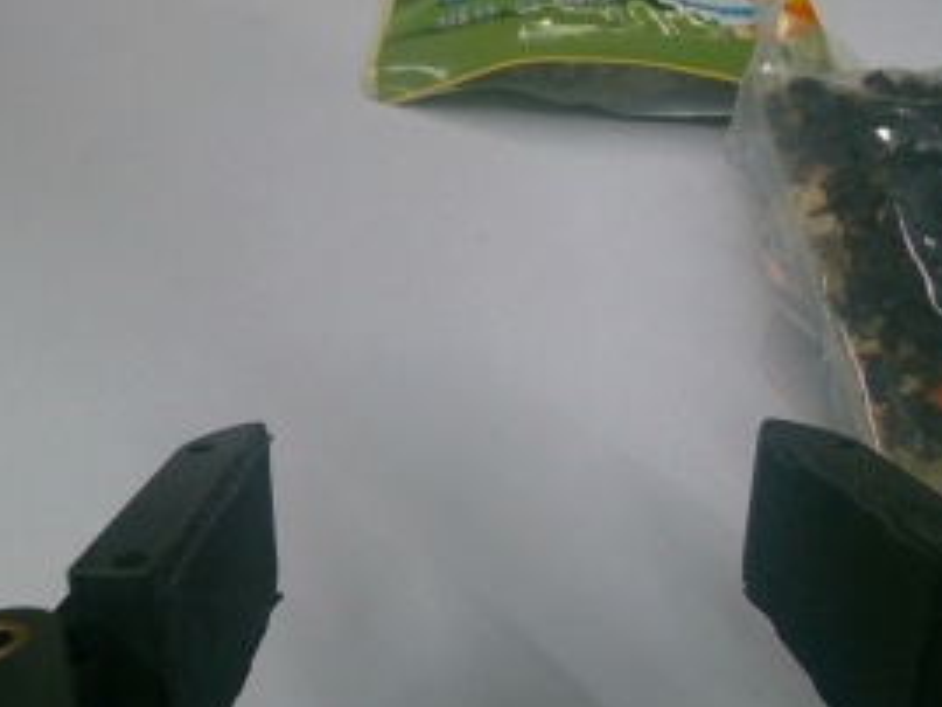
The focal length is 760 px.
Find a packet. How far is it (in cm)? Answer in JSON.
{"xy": [635, 57], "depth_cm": 21.1}
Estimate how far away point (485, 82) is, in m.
0.225
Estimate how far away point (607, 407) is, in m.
0.167
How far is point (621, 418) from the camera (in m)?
0.166
